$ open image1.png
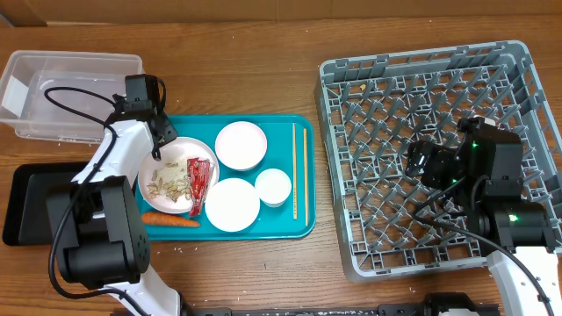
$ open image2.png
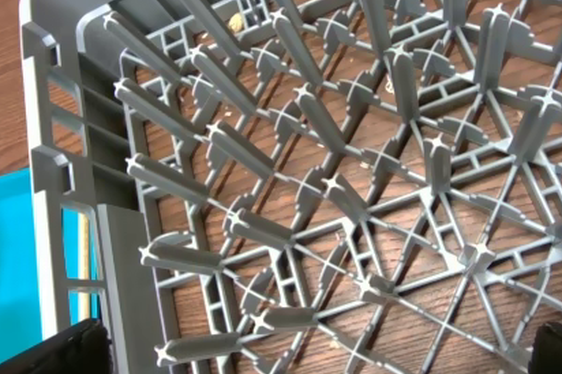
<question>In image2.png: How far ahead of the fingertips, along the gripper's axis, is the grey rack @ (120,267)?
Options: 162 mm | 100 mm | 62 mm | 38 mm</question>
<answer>162 mm</answer>
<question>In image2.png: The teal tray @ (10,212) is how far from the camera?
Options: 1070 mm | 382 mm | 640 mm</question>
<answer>382 mm</answer>
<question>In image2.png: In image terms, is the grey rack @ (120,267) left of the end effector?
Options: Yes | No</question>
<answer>Yes</answer>
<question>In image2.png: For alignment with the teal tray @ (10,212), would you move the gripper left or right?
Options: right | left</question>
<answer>left</answer>
